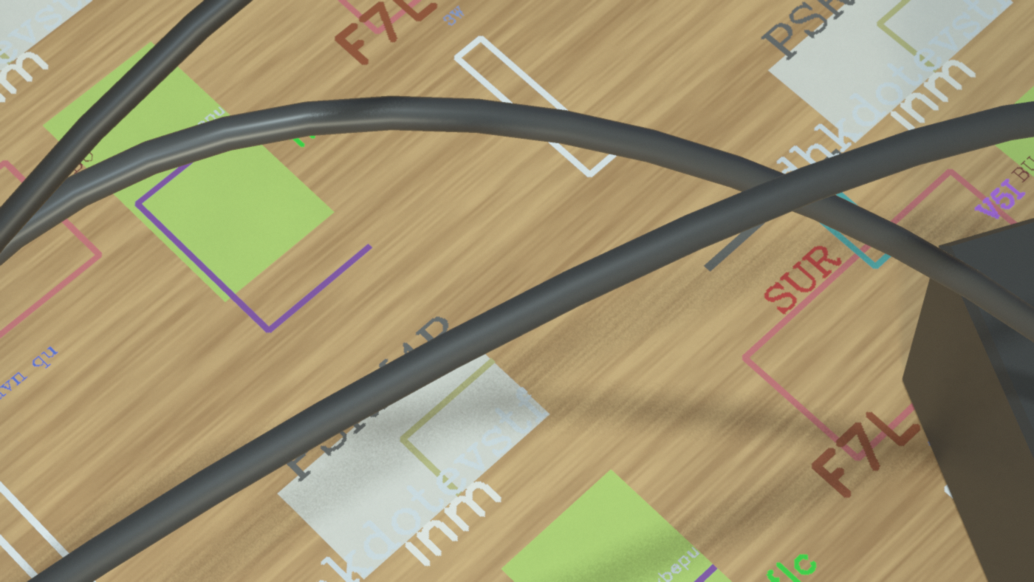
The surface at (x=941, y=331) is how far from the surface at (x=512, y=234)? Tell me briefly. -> They're about 0.127 m apart.
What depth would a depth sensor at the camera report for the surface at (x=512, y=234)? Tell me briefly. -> It's roughly 0.701 m from the lens.
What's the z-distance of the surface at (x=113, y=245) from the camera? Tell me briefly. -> Estimated at 0.701 m.
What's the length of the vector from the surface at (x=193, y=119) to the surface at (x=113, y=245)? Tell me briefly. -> They're about 0.043 m apart.
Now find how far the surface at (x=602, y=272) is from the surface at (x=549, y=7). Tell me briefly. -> It comes to 0.293 m.
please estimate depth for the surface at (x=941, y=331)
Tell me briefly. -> Maybe 0.631 m.
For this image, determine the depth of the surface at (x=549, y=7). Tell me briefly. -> Its depth is about 0.734 m.
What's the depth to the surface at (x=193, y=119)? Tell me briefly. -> 0.718 m or so.
